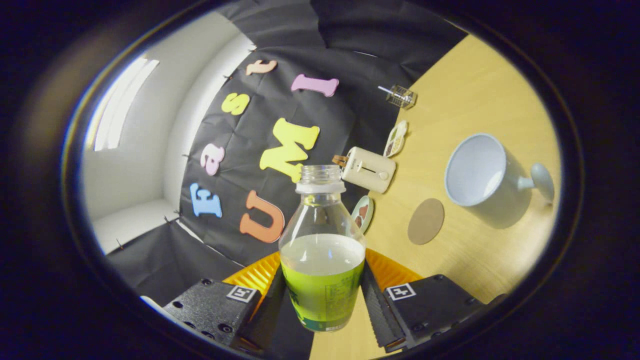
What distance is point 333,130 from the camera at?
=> 79.6 cm or so.
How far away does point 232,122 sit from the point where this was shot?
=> Close to 89.8 cm.
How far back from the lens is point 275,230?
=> About 88.3 cm from the camera.
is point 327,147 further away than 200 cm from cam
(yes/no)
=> No
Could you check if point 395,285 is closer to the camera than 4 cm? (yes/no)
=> No
